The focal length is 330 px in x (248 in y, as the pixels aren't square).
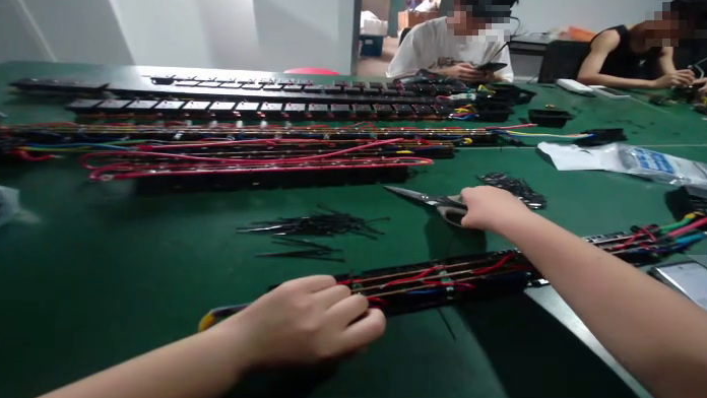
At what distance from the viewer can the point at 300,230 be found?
0.480 metres

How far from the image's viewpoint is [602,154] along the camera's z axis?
2.151 feet

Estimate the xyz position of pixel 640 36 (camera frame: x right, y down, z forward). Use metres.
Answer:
(1.320, -0.976, 1.167)

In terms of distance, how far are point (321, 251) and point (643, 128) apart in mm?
996

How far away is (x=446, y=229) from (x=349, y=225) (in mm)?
137

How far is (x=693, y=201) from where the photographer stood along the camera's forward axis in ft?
1.582

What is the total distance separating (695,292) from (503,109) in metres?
0.653

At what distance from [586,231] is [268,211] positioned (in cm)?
48.3

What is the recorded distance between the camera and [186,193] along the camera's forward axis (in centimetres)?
54.1

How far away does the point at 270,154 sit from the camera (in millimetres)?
584

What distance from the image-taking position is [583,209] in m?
0.528

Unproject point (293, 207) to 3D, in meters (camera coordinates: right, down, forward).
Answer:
(-0.088, 0.012, 0.524)

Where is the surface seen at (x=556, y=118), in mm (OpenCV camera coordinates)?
(571, -294, 811)

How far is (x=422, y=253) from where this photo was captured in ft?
1.431

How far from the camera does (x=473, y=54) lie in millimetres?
1204

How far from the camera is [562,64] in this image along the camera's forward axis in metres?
1.556
